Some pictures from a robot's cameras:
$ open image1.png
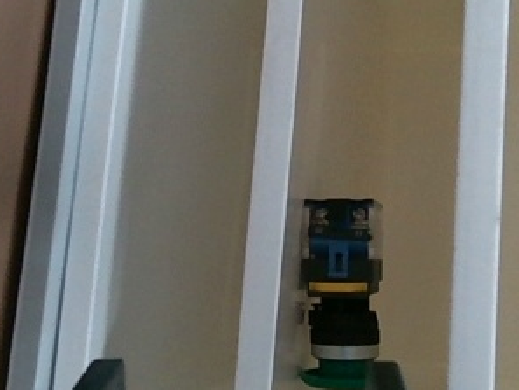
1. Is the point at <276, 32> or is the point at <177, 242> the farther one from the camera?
point at <177, 242>
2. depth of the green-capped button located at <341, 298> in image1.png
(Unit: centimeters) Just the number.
27.7
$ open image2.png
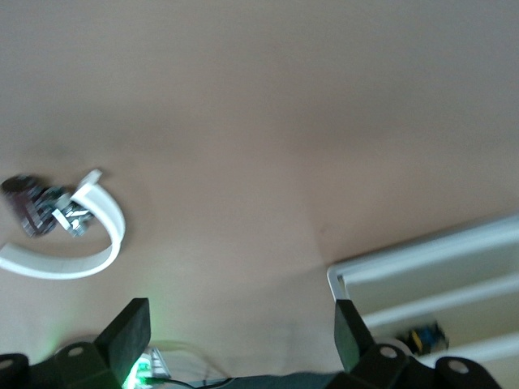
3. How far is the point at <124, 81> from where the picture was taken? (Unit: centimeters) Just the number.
25.5
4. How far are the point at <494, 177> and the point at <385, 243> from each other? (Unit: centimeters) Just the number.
15.3
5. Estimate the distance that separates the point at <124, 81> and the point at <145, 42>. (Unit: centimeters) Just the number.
3.8
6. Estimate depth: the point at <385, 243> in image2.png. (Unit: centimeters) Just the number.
43.7
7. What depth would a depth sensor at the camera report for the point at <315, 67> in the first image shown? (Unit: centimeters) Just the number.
25.8
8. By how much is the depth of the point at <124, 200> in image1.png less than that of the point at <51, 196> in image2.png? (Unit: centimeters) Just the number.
5.0
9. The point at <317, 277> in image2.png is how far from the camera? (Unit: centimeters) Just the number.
47.6
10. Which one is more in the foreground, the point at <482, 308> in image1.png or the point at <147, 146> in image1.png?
point at <482, 308> in image1.png
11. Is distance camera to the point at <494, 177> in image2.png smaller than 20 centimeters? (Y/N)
N.
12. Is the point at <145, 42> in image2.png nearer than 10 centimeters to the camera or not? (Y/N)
N.
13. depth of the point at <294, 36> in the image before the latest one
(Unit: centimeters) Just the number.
22.9
